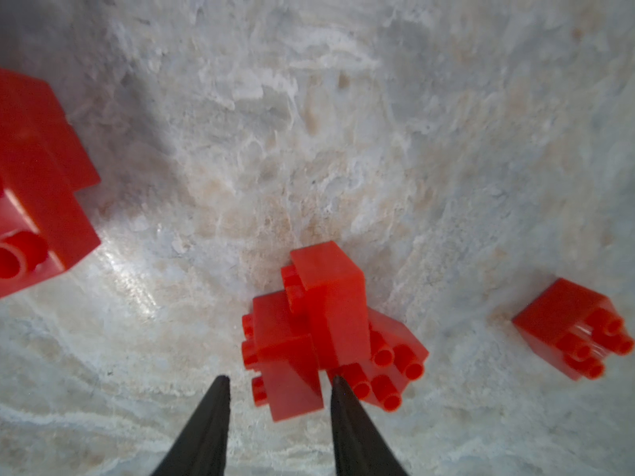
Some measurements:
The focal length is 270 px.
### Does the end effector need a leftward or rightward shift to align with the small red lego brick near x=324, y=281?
right

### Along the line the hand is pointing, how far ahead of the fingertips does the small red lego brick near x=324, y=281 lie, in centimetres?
0.7

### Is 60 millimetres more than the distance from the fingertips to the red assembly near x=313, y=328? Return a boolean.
true

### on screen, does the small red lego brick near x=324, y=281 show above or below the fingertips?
above

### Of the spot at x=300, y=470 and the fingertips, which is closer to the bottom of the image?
the spot at x=300, y=470

